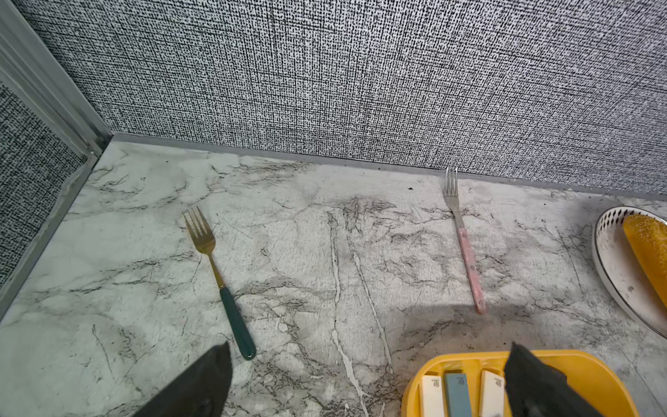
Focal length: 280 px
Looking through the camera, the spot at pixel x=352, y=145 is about 46.3 centimetres away.
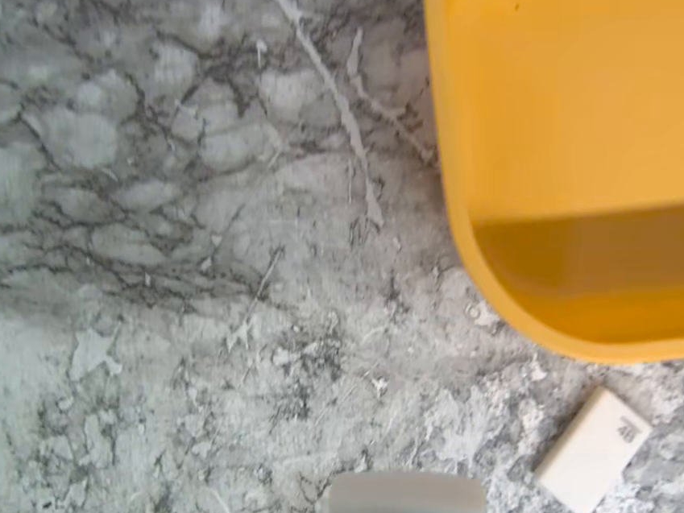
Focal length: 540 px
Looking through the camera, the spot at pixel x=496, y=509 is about 21.0 centimetres away.
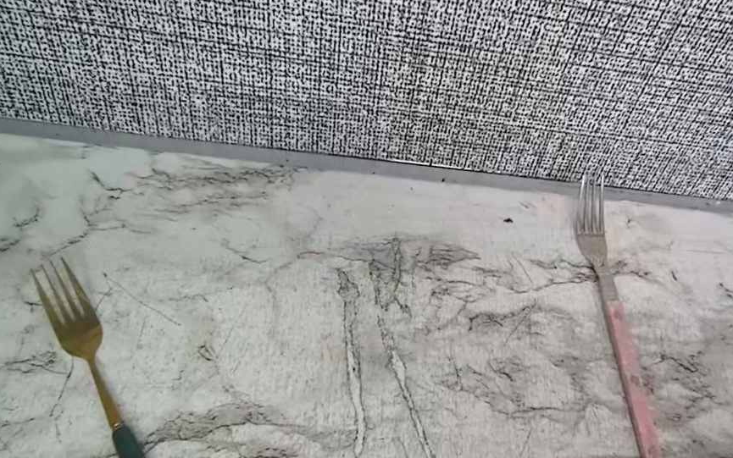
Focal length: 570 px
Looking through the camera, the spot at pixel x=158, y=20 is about 40.4 centimetres away.
